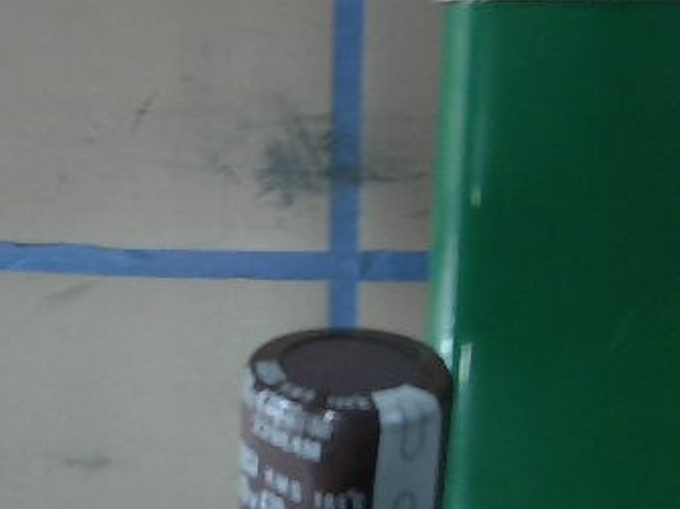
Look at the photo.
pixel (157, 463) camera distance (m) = 0.337
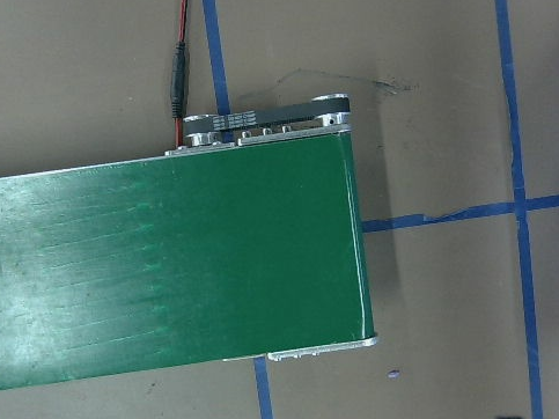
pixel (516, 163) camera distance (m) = 0.451
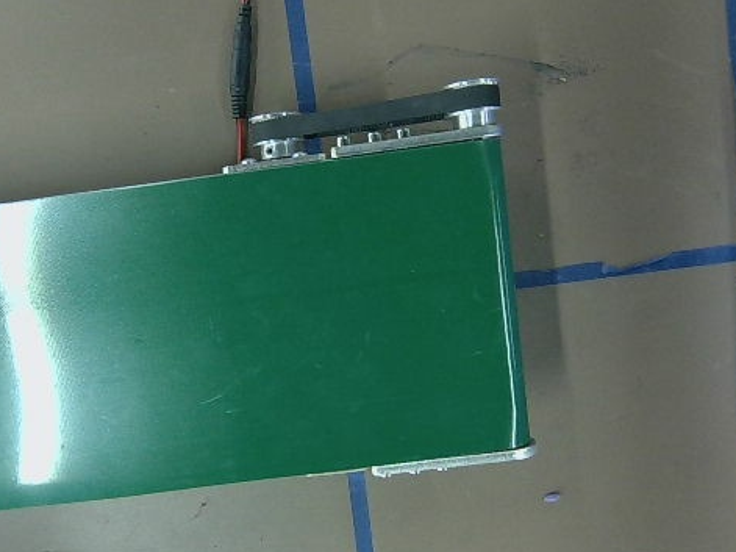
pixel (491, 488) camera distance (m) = 0.427
